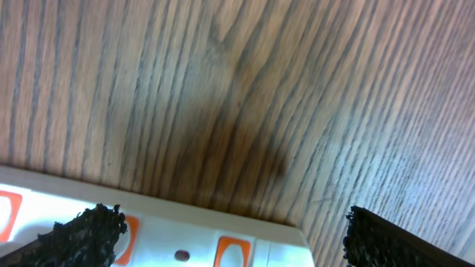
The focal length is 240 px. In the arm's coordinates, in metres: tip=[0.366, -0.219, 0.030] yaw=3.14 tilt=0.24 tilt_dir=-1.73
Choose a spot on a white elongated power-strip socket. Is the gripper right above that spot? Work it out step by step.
White elongated power-strip socket: pixel (180, 234)
Spot straight below the gripper: (233, 183)
Error right in the image ≈ -0.025 m
Error up in the image ≈ -0.016 m
Image right, in the arm's axes = (cos(yaw), sin(yaw)) = (cos(3.14), sin(3.14)) = (-1.000, 0.002)
Image up, in the arm's axes = (-sin(yaw), cos(yaw)) = (-0.002, -1.000)
Move = error right * image right + error up * image up = -0.025 * (-1.000, 0.002) + (-0.016) * (-0.002, -1.000) = (0.025, 0.016) m
Goal = tip + move = (0.366, -0.219) + (0.025, 0.016) = (0.391, -0.203) m
Length of the move = sqrt(0.025^2 + 0.016^2) = 0.030 m
Lined up (within 0.02 m)? 0.030 >= 0.02, so no
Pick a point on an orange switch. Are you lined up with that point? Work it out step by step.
Orange switch: pixel (228, 241)
Spot straight below the gripper: (233, 183)
Error right in the image ≈ -0.003 m
Error up in the image ≈ -0.020 m
Image right, in the arm's axes = (cos(yaw), sin(yaw)) = (cos(3.14), sin(3.14)) = (-1.000, 0.002)
Image up, in the arm's axes = (-sin(yaw), cos(yaw)) = (-0.002, -1.000)
Move = error right * image right + error up * image up = -0.003 * (-1.000, 0.002) + (-0.020) * (-0.002, -1.000) = (0.003, 0.020) m
Goal = tip + move = (0.366, -0.219) + (0.003, 0.020) = (0.369, -0.199) m
Length of the move = sqrt(0.003^2 + 0.020^2) = 0.02022 m
Lined up (within 0.02 m)? 0.02022 >= 0.02, so no
